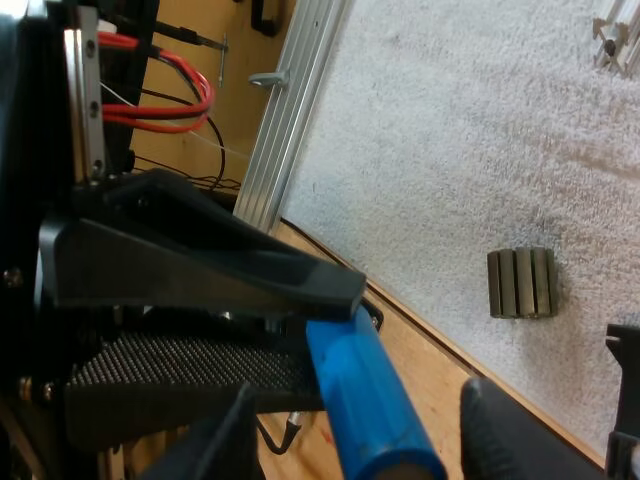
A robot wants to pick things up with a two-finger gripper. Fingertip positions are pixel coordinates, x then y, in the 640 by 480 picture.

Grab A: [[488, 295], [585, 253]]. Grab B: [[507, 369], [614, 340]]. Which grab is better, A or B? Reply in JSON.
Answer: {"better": "A", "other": "misses"}

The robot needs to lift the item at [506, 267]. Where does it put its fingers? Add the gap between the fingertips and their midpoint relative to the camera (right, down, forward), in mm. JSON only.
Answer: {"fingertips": [[535, 228], [553, 342]], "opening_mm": 73, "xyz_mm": [135, 22, 383]}

